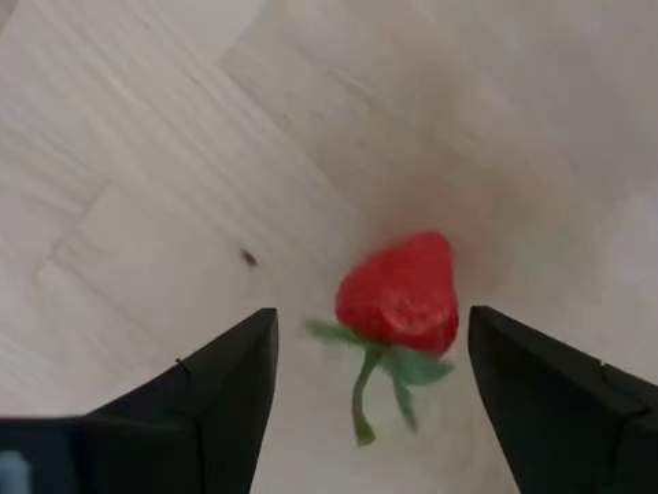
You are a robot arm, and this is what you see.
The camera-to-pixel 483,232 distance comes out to 13 cm.
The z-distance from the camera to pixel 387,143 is 12 cm.
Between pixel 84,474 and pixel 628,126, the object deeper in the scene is pixel 628,126.
